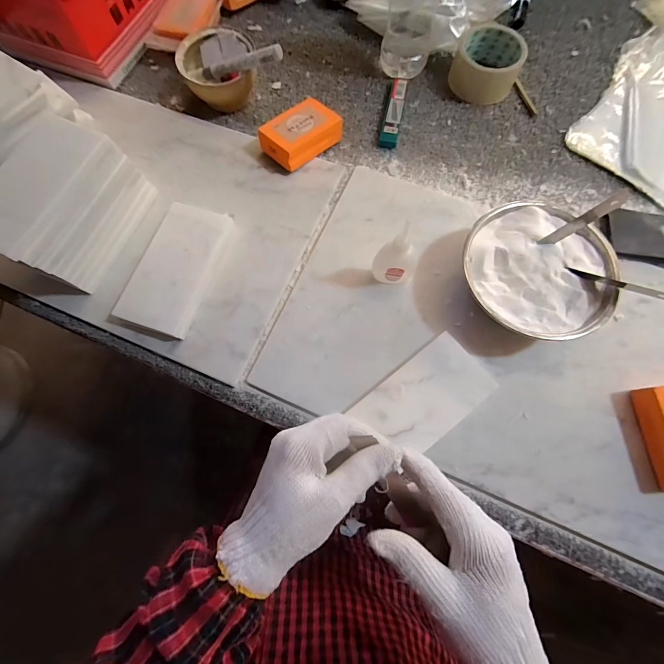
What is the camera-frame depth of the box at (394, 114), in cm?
46.0
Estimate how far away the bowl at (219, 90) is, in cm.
45.1
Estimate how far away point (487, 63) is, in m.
0.440
